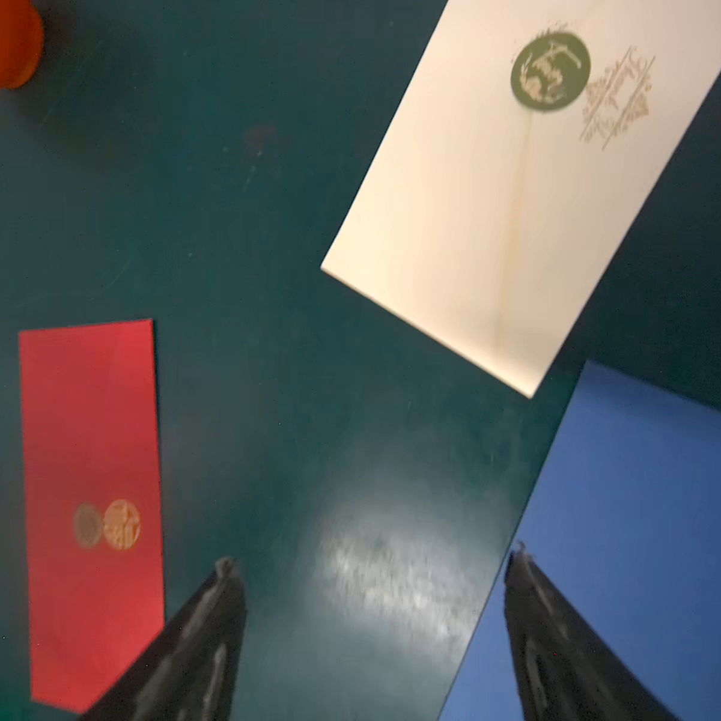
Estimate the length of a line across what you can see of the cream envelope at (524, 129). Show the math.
Actual span ≈ 10.9 cm
Endpoints: (417, 67), (646, 200)
Span in the image = √((646 − 417)² + (200 − 67)²) = 265 px
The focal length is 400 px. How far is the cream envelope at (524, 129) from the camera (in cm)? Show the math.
Distance = focal length × actual span / span in the image = 400 × 10.9 / 265 = 16.5 cm
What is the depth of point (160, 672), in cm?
7.0
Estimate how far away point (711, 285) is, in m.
0.15
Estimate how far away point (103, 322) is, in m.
0.24
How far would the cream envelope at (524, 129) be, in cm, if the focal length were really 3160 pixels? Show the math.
Distance = focal length × actual span / span in the image = 3160 × 10.9 / 265 = 130.0 cm
